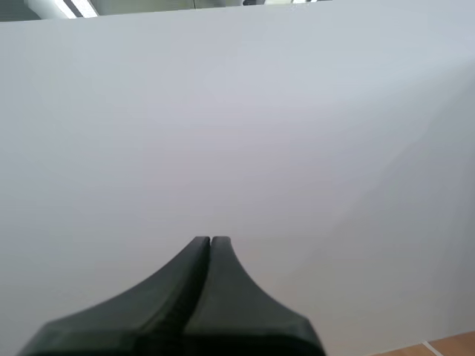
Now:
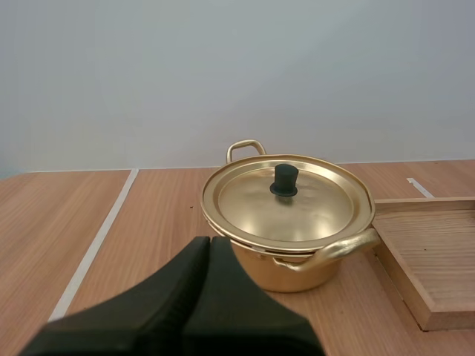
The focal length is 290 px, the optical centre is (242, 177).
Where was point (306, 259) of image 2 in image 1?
out of view
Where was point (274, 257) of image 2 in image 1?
out of view
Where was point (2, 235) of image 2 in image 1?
out of view
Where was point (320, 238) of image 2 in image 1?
out of view
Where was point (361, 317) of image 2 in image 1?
out of view
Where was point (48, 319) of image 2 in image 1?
out of view
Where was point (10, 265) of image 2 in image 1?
out of view
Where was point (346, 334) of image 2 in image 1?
out of view
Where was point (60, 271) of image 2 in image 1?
out of view
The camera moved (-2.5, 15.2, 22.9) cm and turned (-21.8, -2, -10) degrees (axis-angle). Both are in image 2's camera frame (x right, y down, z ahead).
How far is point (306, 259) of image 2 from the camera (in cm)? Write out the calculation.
Match in image 1: out of view, so can't triangulate
Depth ~ 22.5 cm
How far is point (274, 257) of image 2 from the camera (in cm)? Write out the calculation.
Match in image 1: out of view, so can't triangulate
Depth ~ 23.1 cm
